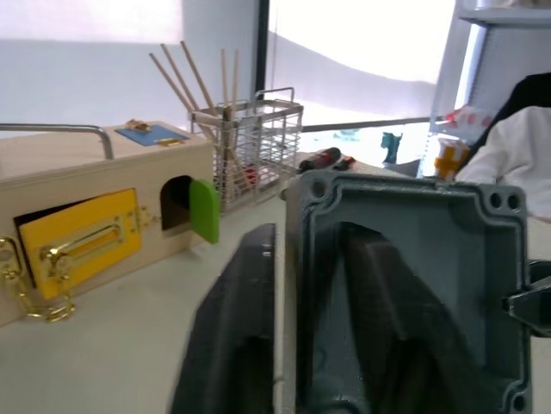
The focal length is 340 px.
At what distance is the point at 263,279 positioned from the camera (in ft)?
0.236

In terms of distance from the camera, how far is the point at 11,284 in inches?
10.72

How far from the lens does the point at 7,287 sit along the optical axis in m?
0.274

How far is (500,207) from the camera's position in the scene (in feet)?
0.348

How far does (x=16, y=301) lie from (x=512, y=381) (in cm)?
34.4

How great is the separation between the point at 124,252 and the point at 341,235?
301mm

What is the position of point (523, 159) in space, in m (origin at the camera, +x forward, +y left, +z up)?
(0.898, -0.662, 0.125)

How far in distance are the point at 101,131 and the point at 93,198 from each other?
60mm

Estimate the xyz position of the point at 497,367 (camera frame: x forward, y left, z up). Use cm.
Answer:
(10.7, -7.1, -5.2)

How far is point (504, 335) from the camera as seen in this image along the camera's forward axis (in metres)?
0.107

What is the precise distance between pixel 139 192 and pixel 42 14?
49.0 centimetres

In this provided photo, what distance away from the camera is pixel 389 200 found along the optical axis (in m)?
0.105

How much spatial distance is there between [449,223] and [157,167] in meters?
0.298

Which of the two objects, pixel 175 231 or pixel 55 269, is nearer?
pixel 55 269

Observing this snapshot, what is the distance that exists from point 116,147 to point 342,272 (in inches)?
12.36

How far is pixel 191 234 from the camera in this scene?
40.4 cm

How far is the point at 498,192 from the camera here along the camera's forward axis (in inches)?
4.17

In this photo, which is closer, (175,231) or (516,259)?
(516,259)

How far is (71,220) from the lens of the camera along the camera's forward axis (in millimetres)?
282

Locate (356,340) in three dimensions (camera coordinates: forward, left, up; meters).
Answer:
(0.077, -0.018, -0.031)

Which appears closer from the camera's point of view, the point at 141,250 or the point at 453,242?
the point at 453,242

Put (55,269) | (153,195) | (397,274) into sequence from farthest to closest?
1. (153,195)
2. (55,269)
3. (397,274)

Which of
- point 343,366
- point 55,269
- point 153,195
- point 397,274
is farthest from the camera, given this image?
point 153,195
